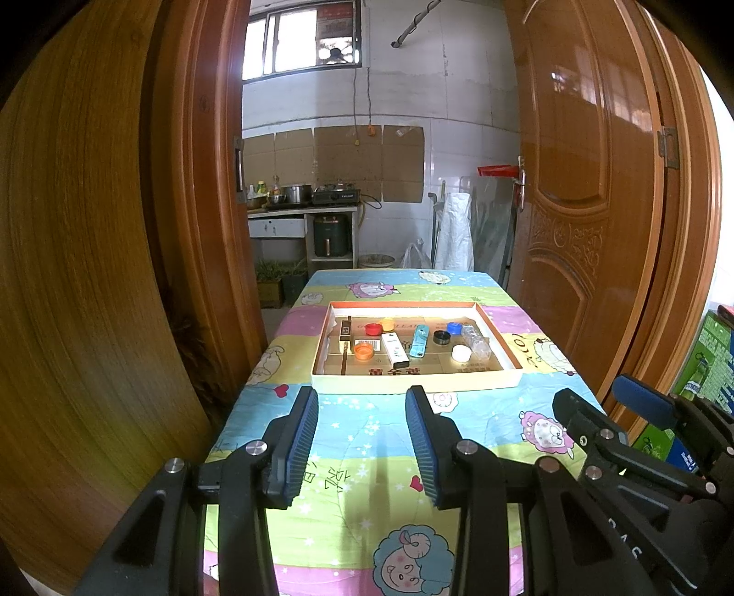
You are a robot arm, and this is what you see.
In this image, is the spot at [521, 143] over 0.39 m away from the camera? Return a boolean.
True
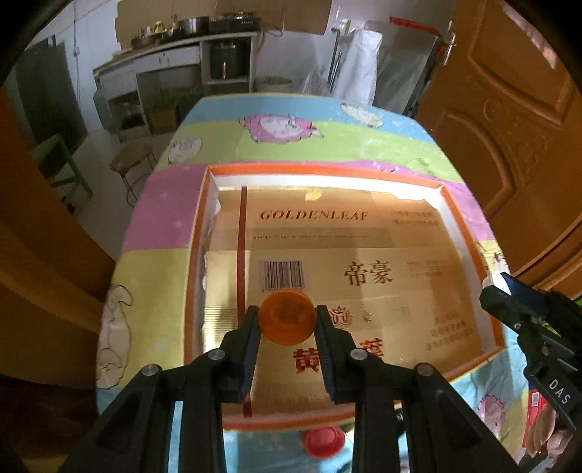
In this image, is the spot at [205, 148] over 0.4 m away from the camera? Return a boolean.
False
